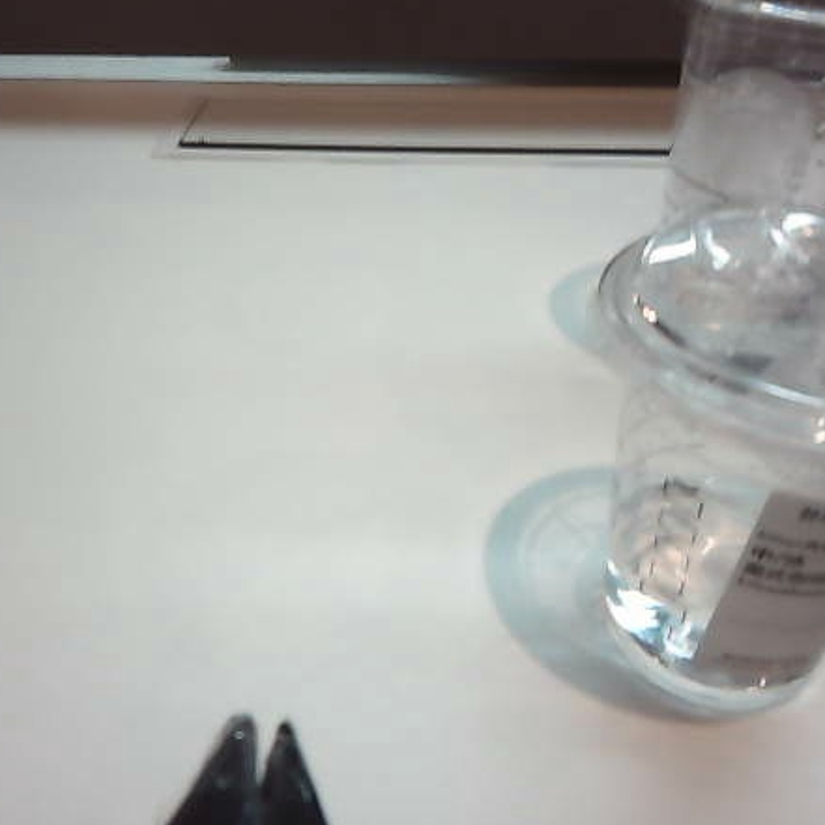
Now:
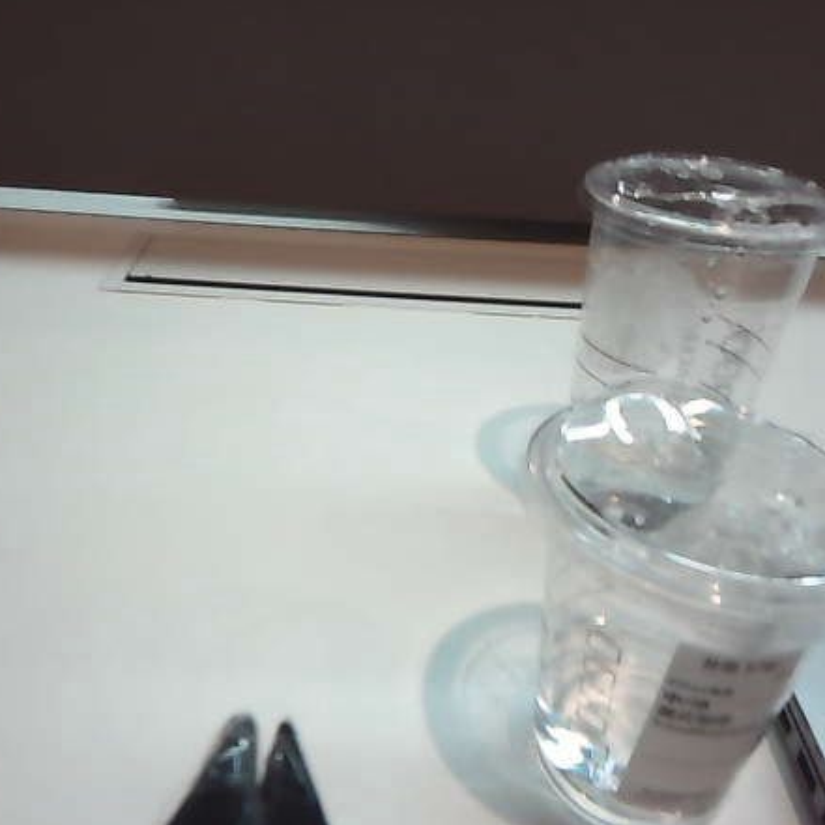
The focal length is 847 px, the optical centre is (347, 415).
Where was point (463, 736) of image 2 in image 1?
[526, 600]
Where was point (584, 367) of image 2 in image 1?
[673, 203]
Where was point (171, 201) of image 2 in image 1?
[227, 61]
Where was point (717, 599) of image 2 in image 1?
[822, 437]
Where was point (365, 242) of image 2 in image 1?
[433, 95]
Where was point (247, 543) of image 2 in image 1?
[302, 408]
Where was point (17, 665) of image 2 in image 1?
[68, 528]
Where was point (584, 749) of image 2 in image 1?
[658, 612]
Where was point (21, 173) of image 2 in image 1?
[69, 38]
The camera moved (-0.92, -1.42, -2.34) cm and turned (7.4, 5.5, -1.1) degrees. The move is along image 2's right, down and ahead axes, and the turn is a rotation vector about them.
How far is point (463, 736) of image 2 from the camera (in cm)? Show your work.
In image 1: (526, 600)
Lens distortion: small
Corrected for the turn = (526, 600) rotated by (-7.4, -5.5, 1.1) degrees = (443, 718)
Parallax in x = 443 - 463 = -20 px
Pixels from centre = 443 - 347 = 96 px
Depth = (focal length * move right - pixels from centre * move ahead) / parallax = (847 * (-0.92) - 96 * (-2.34)) / (-20) = (-779.24 - (-224.64)) / (-20) = -554.6 / (-20) = 27.7 cm
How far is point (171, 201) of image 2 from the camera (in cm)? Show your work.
In image 1: (227, 61)
Lens distortion: small
Corrected for the turn = (227, 61) rotated by (-7.4, -5.5, 1.1) degrees = (155, 176)
Parallax in y = 176 - 201 = -25 px
Pixels from centre = 176 - 415 = -239 px
Depth = (focal length * move down - pixels from centre * move ahead) / parallax = (847 * (-1.42) - (-239) * (-2.34)) / (-25) = (-1202.74 - 559.26) / (-25) = -1762 / (-25) = 70.5 cm
